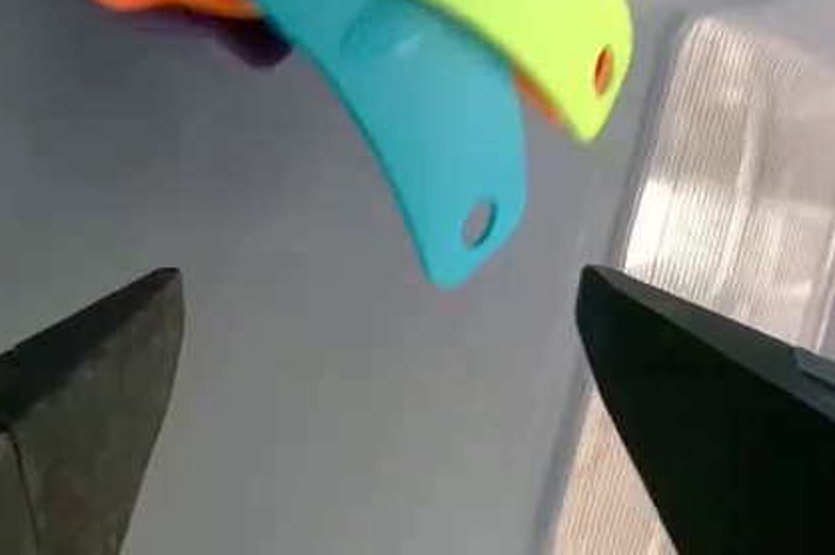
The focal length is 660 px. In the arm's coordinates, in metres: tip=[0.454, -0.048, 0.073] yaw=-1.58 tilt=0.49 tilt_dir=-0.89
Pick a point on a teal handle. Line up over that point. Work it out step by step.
Teal handle: at (430, 136)
Spot straight below the gripper: (276, 256)
Error right in the image ≈ 0.006 m
Error up in the image ≈ 0.029 m
Image right, in the arm's axes = (cos(yaw), sin(yaw)) = (cos(-1.58), sin(-1.58)) = (-0.009, -1.000)
Image up, in the arm's axes = (-sin(yaw), cos(yaw)) = (1.000, -0.009)
Move = error right · image right + error up · image up = 0.006 · (-0.009, -1.000) + 0.029 · (1.000, -0.009) = (0.029, -0.006) m
Target = tip + move = (0.454, -0.048) + (0.029, -0.006) = (0.483, -0.054) m
Distance to move = √(0.029² + (-0.006)²) = 0.030 m
Lined up before moving (within 0.02 m)? 0.030 ≥ 0.02, so no
